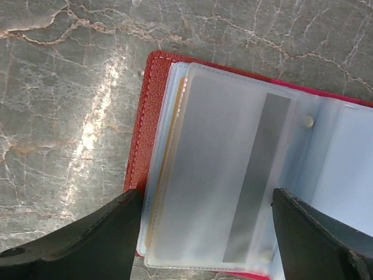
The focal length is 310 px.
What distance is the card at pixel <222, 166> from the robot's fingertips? 0.8 inches.
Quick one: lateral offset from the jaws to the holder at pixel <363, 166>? 2.8 inches right.
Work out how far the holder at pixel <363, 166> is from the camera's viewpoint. 5.4 inches.
